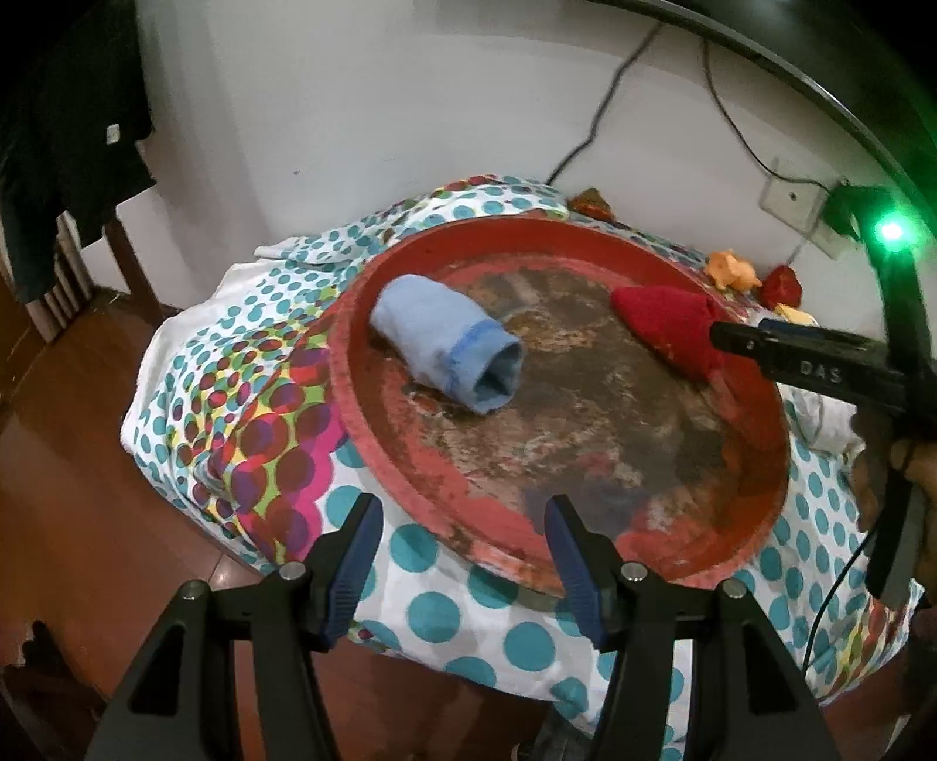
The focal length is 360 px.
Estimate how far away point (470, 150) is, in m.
0.410
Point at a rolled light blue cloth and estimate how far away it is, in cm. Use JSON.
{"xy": [445, 344], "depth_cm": 17.5}
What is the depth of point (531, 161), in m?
0.397
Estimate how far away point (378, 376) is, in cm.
21.7
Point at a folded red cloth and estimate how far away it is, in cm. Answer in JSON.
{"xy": [668, 327], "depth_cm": 23.2}
